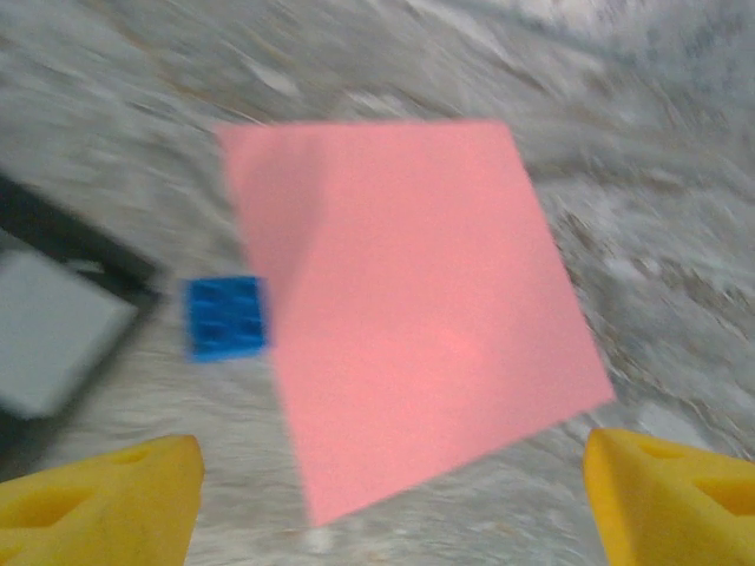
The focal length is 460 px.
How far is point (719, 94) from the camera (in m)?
0.471
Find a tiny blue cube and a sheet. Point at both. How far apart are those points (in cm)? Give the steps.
Tiny blue cube: pixel (227, 316), depth ≈ 18.9 cm
Sheet: pixel (407, 307), depth ≈ 24.7 cm
Offset across the image ≈ 7.7 cm
Depth offset = 24.7 − 18.9 = 5.8 cm
Straight-line distance = √(offset across the image² + depth offset²) = √(7.7² + 5.8²) = 9.6 cm
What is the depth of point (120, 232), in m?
0.202
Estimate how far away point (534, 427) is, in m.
0.254
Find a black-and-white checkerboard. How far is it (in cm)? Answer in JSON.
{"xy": [53, 311], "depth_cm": 14.8}
